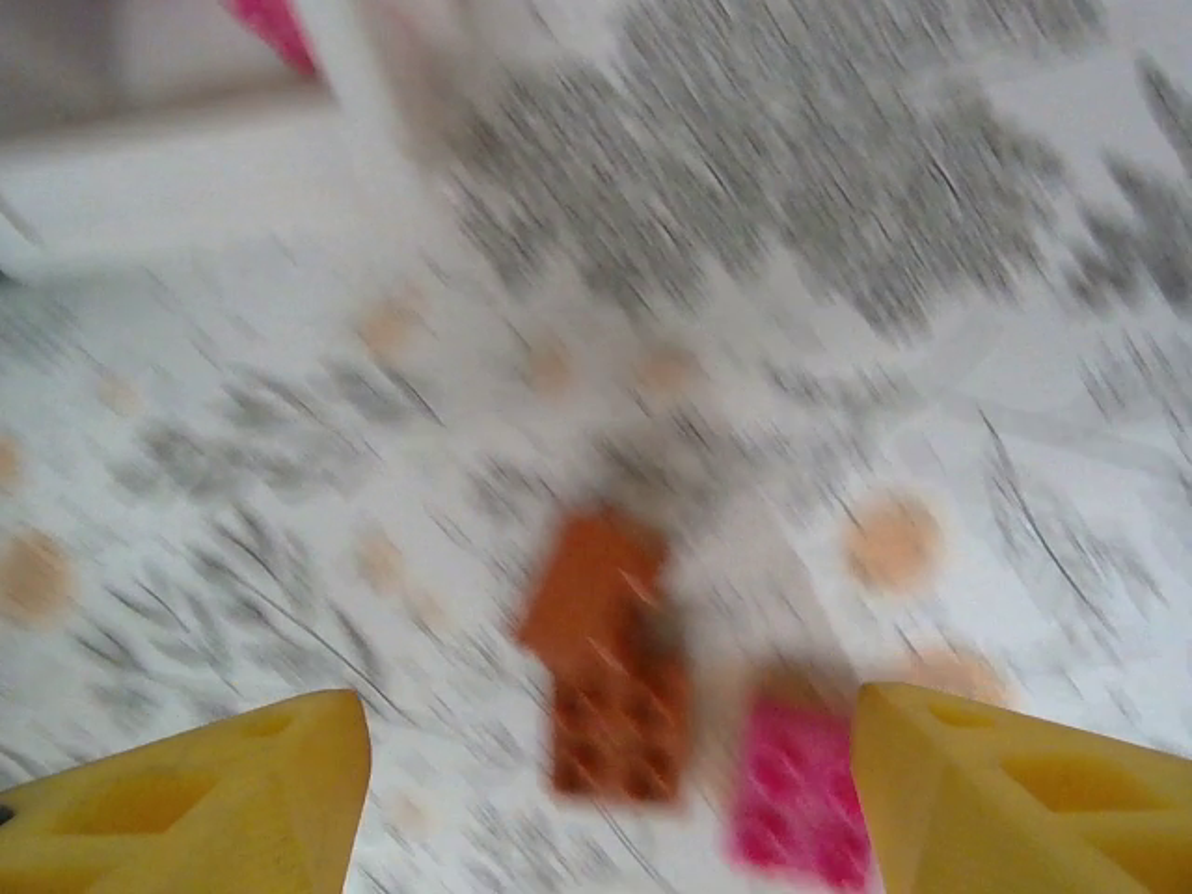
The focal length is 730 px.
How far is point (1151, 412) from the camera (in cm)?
15.5
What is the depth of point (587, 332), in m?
0.183
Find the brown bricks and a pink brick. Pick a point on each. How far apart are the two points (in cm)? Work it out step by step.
Brown bricks: at (600, 656), depth ≈ 15.0 cm
Pink brick: at (801, 792), depth ≈ 14.9 cm
Difference in the image plane ≈ 5.0 cm
Depth difference = 15.0 - 14.9 = 0.1 cm
Distance = sqrt(difference in the image plane^2 + depth difference^2) = sqrt(5.0^2 + 0.1^2) = 5.0 cm
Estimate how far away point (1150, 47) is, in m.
0.156
